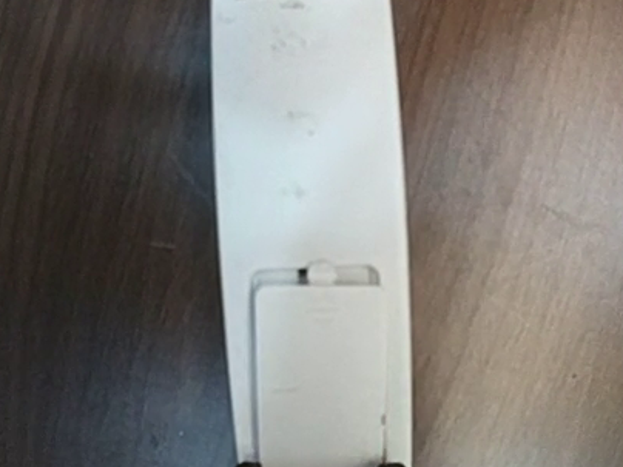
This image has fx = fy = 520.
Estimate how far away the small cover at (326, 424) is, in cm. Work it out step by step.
Actual size: about 2.4 cm
Edges: (256, 424), (383, 424)
Size in pixels = 383 - 256 = 127 px
Depth = focal length * actual size / size in pixels = 520 * 2.4 / 127 = 9.8 cm
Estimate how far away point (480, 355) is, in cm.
11.4
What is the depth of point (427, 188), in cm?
11.4
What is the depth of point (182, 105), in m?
0.12
